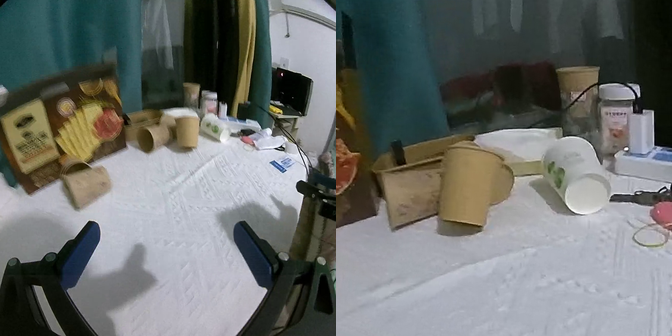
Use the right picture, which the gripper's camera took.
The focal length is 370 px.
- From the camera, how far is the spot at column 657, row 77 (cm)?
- Roughly 108.4 cm.
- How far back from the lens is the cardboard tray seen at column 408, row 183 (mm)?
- Depth: 440 mm.
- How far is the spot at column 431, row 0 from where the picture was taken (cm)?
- 80.3 cm, roughly.
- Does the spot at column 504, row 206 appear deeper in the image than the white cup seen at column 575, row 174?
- Yep
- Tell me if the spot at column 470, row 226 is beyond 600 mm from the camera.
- Nope
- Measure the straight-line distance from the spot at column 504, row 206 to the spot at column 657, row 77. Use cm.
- 86.2 cm or so.
